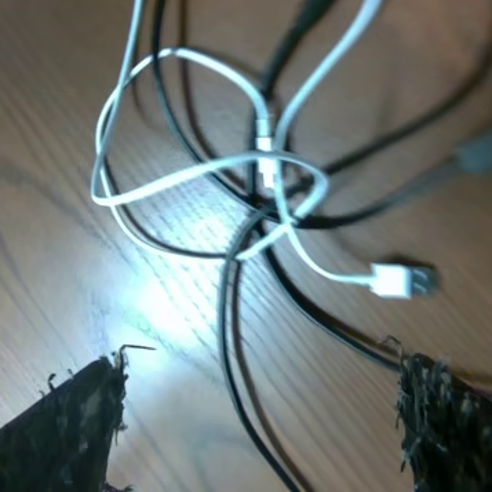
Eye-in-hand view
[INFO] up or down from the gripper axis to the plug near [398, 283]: down
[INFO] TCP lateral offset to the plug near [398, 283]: 7 centimetres to the right
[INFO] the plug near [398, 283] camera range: 20 centimetres
